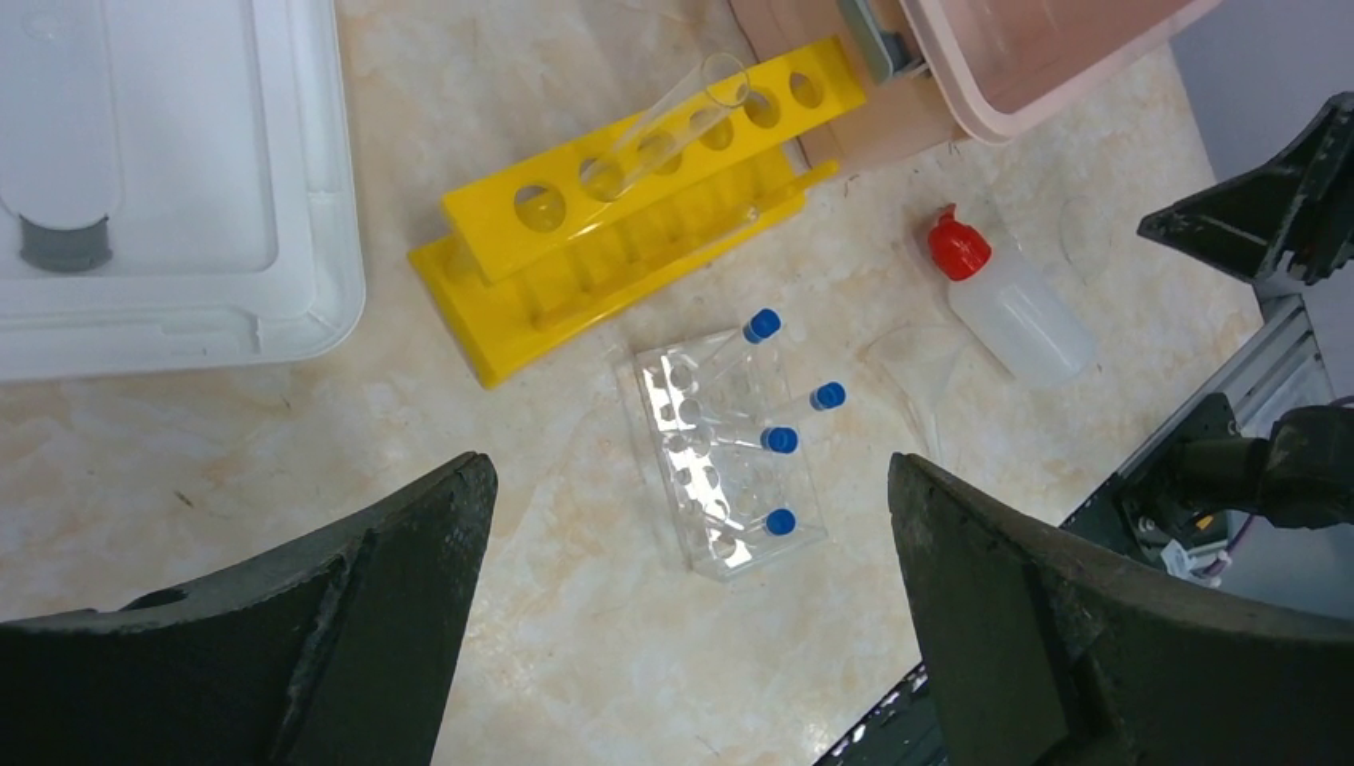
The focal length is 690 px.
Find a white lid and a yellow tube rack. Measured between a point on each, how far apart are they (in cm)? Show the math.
White lid: at (176, 128), depth: about 30.1 cm
Yellow tube rack: at (538, 219), depth: about 28.6 cm
Difference in the image plane: about 17.0 cm
Depth difference = 30.1 - 28.6 = 1.5 cm
Distance = sqrt(difference in the image plane^2 + depth difference^2) = sqrt(17.0^2 + 1.5^2) = 17.1 cm
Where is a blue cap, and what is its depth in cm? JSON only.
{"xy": [783, 517], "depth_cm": 33.9}
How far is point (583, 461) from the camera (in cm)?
37.7
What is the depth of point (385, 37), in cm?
34.6
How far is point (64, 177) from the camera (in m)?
0.28
